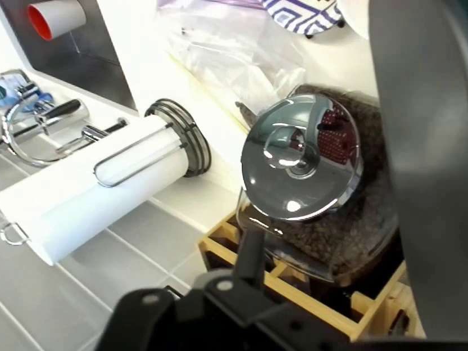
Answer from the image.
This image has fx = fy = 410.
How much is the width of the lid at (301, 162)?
0.121 m
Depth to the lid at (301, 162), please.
0.391 m
